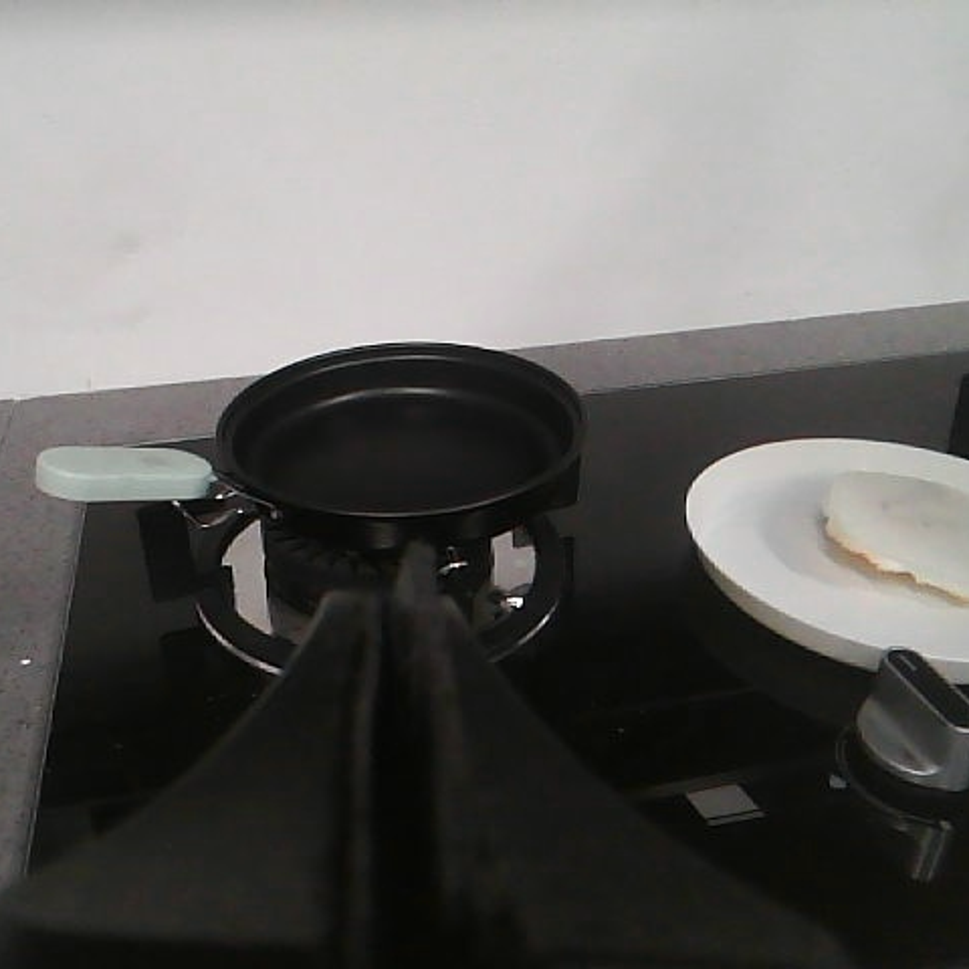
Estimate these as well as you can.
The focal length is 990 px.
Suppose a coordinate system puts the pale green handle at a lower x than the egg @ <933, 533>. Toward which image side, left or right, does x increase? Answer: right
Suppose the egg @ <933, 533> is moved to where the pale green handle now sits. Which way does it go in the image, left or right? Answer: left
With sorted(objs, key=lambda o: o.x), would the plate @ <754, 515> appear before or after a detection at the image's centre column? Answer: after
